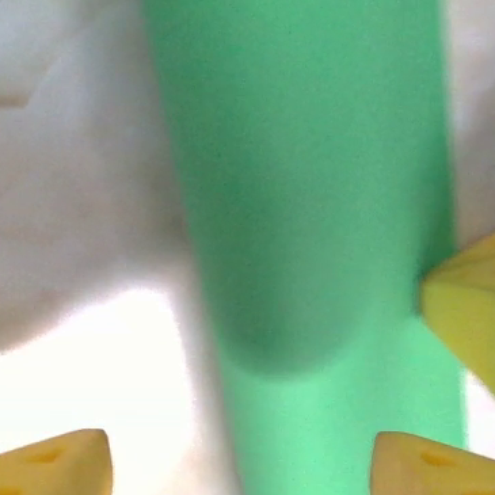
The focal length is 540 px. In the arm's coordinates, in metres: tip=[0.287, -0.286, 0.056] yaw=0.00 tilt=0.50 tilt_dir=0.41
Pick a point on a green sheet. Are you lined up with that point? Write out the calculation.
Green sheet: at (297, 40)
Spot straight below the gripper: (162, 362)
Error right in the image ~ 0.032 m
Error up in the image ~ 0.075 m
Image right, in the arm's axes = (cos(yaw), sin(yaw)) = (cos(0.00), sin(0.00)) = (1.000, 0.000)
Image up, in the arm's axes = (-sin(yaw), cos(yaw)) = (0.000, 1.000)
Move = error right * image right + error up * image up = 0.032 * (1.000, 0.000) + 0.075 * (0.000, 1.000) = (0.032, 0.075) m
New position = tip + move = (0.287, -0.286) + (0.032, 0.075) = (0.319, -0.211) m
Length of the move = sqrt(0.032**2 + 0.075**2) = 0.082 m
Lined up (within 0.02 m)? 0.082 >= 0.02, so no
